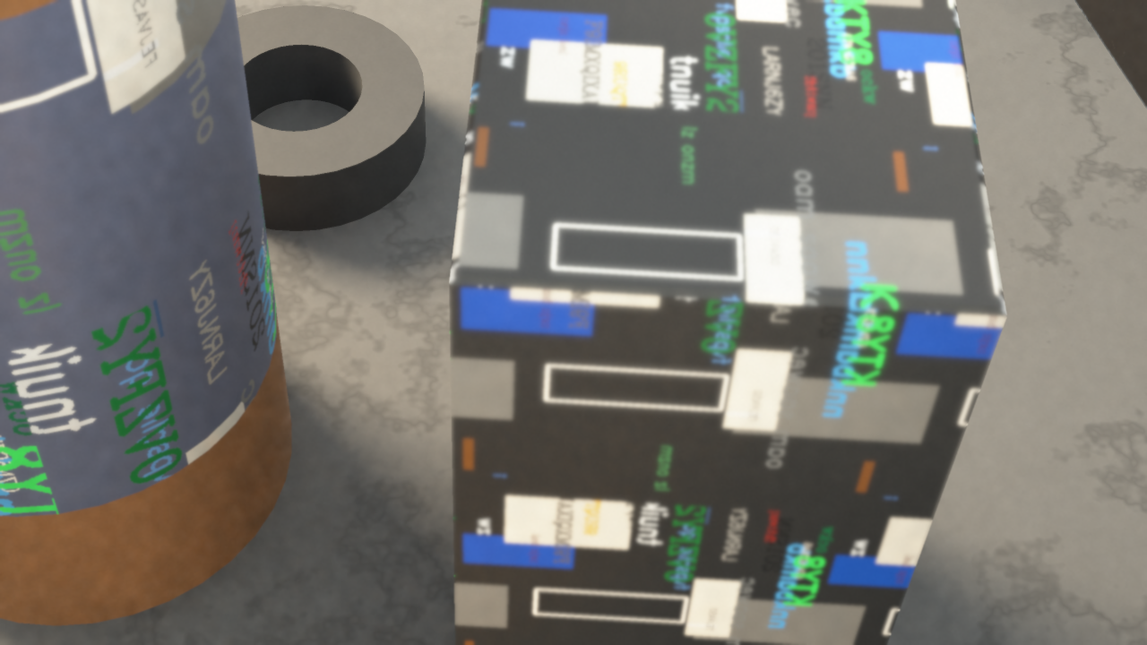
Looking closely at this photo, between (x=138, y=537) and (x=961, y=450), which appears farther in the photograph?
(x=961, y=450)

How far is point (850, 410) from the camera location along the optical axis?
214 mm

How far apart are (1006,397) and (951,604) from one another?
60 mm

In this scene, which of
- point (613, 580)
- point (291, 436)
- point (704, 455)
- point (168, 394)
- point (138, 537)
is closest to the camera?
point (704, 455)

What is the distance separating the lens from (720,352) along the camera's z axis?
207mm

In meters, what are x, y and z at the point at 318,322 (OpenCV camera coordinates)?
(-0.060, 0.000, 0.406)

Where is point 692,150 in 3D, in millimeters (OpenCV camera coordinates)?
(15, -21, 214)

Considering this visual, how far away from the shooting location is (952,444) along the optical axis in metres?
0.219

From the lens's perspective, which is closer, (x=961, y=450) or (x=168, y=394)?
(x=168, y=394)

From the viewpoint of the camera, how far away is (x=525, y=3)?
23.1 centimetres

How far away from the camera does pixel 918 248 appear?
8.07 inches

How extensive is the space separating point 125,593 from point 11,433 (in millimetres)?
58

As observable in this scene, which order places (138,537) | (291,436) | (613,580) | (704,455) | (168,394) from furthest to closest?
(291,436), (138,537), (168,394), (613,580), (704,455)

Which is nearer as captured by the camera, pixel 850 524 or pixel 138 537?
pixel 850 524

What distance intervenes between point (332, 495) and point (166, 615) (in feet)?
0.144

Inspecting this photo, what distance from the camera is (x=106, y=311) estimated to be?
28.7 centimetres

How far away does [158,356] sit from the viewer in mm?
303

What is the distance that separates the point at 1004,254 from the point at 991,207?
0.054ft

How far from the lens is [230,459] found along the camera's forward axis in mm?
342

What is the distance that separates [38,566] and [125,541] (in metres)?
0.017

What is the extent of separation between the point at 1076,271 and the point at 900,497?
0.218 meters

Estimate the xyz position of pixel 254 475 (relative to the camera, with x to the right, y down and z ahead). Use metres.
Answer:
(-0.066, 0.031, 0.355)

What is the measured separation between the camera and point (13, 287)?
274 millimetres
